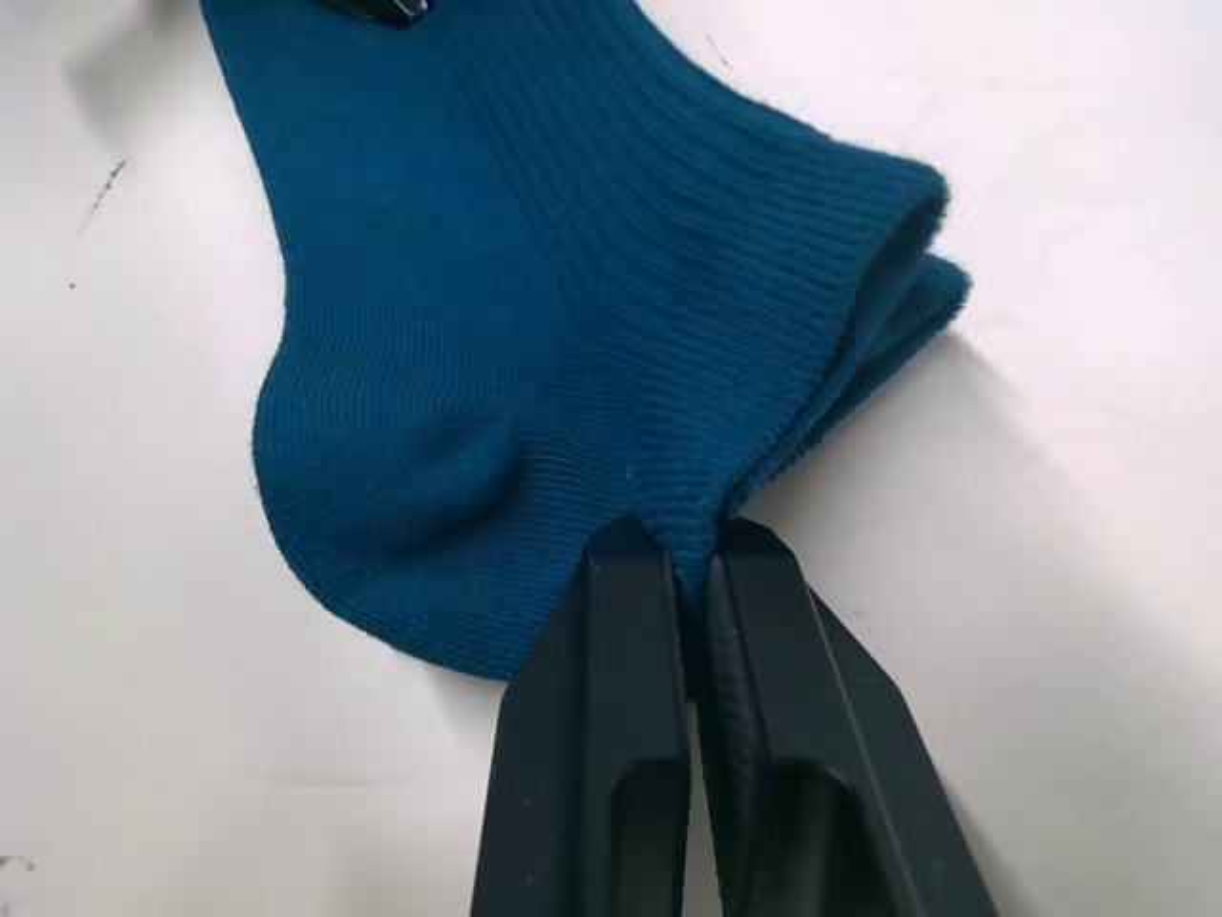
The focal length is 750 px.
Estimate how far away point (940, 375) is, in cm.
11.8
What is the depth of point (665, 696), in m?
0.06
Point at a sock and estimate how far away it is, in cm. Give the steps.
Location: (596, 287)
Edge pixels: (282, 347), (960, 271)
Size in pixels = √((960 − 282)² + (347 − 271)²) = 682 px
Real size ≈ 10.4 cm
Distance = focal length × real size ÷ size in pixels = 750 × 10.4 ÷ 682 = 11.4 cm
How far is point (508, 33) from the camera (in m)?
0.15
